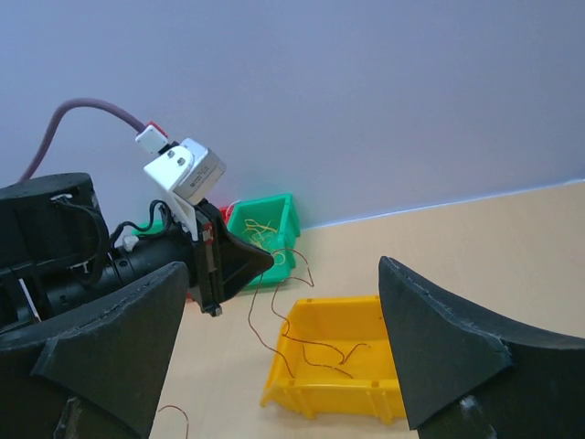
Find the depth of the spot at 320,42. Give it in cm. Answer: 53.1 cm
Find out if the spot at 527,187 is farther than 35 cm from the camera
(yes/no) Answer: Yes
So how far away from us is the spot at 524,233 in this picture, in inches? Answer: 21.5 in
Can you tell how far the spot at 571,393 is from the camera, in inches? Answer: 2.0 in
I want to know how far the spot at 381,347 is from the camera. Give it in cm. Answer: 46.4 cm
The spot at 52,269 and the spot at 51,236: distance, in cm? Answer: 2.3 cm
